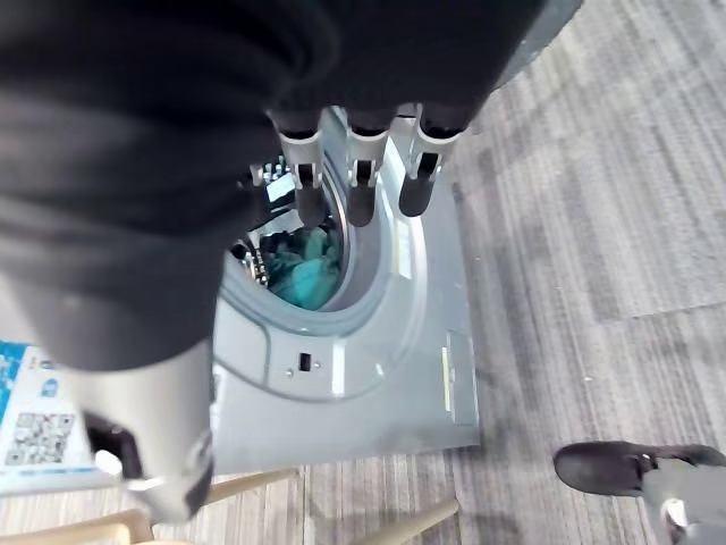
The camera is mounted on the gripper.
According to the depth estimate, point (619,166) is 578 mm from the camera.
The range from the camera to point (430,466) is 604 mm.
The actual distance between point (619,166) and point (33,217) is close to 736 mm.
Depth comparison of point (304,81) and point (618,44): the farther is point (618,44).
